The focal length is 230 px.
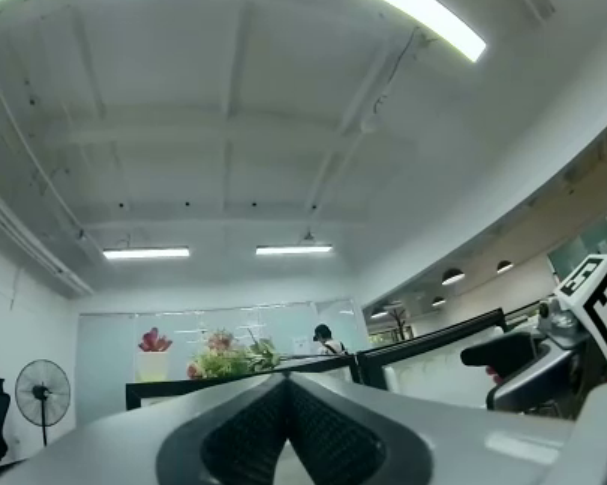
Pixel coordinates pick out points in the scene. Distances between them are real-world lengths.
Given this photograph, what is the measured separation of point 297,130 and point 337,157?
2.771ft

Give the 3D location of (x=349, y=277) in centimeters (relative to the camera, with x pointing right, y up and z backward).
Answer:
(121.1, -90.3, -574.4)

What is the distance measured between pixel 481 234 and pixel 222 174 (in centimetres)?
418.7

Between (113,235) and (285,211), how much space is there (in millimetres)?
3254

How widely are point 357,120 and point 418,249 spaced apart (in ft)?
8.500

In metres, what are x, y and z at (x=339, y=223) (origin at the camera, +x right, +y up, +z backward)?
(0.754, 0.399, -4.731)

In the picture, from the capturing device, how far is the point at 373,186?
423.6 centimetres

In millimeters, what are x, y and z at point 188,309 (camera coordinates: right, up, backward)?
(-2248, -1270, -3947)

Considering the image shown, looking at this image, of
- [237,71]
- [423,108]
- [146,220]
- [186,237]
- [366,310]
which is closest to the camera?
[237,71]

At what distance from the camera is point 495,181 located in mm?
2814

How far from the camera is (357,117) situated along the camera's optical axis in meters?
2.947

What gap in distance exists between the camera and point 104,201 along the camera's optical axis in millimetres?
2912

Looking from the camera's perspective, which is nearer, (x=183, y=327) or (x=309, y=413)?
(x=309, y=413)

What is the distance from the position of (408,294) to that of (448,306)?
45.21 inches

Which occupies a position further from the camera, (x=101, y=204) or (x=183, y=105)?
(x=101, y=204)

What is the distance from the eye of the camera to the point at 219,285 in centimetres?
446.0

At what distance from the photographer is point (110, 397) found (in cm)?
248.4

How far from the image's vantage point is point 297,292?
4995mm

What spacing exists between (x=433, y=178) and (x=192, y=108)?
3.869 m

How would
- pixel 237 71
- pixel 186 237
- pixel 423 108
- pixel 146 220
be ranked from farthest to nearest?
1. pixel 186 237
2. pixel 146 220
3. pixel 423 108
4. pixel 237 71

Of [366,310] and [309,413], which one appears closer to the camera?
[309,413]

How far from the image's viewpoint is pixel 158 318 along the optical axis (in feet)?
11.815

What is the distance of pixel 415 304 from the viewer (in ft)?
17.284
